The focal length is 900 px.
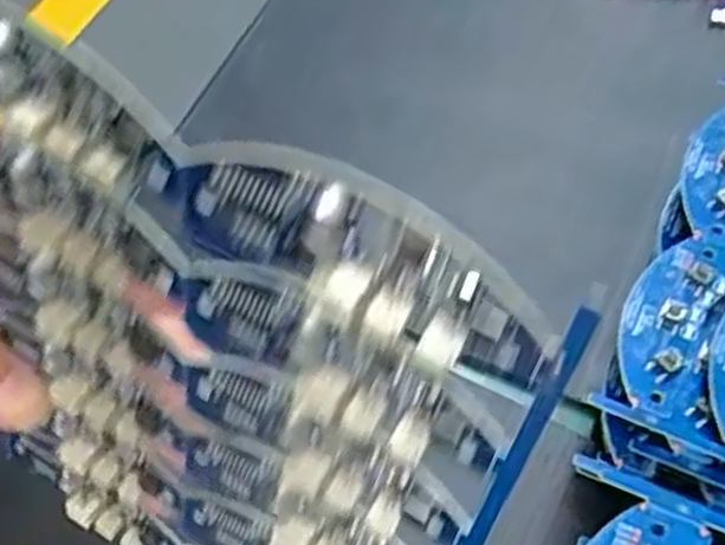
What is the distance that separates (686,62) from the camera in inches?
17.29

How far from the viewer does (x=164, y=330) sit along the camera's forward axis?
179 millimetres

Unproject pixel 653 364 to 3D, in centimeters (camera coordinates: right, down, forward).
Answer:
(8.2, 2.7, 26.0)

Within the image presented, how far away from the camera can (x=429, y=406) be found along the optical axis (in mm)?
148

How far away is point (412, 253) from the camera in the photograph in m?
0.130

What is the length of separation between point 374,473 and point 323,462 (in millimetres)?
12

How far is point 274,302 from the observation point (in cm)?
15.4

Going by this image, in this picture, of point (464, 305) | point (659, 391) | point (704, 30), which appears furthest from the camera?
point (704, 30)

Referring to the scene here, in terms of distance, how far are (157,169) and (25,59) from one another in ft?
0.094

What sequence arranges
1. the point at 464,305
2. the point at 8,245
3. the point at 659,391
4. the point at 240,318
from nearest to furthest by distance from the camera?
the point at 464,305, the point at 240,318, the point at 8,245, the point at 659,391

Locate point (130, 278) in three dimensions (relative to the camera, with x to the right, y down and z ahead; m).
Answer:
(-0.046, 0.001, 0.175)

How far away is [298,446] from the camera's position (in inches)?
6.94

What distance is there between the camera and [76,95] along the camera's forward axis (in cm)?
14.8

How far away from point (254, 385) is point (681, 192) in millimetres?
188

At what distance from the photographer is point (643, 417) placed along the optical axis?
251mm

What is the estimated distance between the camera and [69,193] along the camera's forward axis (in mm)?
167

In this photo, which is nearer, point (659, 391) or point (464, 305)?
point (464, 305)

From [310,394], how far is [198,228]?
0.115 ft

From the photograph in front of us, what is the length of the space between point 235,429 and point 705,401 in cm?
14.4

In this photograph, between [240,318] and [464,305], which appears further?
[240,318]

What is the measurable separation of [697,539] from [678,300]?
79 millimetres

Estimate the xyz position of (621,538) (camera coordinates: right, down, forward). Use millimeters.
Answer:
(62, 64, 217)

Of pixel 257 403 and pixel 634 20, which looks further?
pixel 634 20
